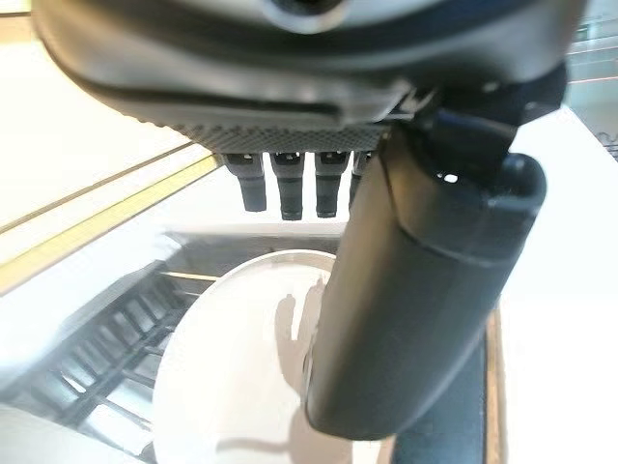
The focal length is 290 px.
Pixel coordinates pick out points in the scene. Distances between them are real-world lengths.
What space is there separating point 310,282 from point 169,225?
308mm

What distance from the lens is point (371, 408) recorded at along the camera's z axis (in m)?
0.081

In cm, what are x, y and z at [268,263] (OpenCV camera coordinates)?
(-4.2, 1.5, 24.3)

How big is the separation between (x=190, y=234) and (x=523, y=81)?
44.8cm

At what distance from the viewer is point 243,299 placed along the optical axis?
24.7 cm

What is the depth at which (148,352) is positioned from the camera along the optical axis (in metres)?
0.345

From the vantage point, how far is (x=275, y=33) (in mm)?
41

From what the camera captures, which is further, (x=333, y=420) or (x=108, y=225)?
(x=108, y=225)

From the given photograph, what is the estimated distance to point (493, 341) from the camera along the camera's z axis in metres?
0.162

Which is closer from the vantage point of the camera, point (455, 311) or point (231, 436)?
point (455, 311)

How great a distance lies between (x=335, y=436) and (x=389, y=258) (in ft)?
0.215

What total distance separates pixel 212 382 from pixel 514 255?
0.737 ft

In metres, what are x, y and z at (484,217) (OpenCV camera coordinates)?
(0.030, -0.005, 0.053)

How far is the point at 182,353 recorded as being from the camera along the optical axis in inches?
8.76

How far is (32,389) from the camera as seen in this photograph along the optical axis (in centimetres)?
27.0

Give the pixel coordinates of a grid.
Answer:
[96,358]

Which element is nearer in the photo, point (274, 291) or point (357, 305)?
point (357, 305)

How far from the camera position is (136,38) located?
41 millimetres
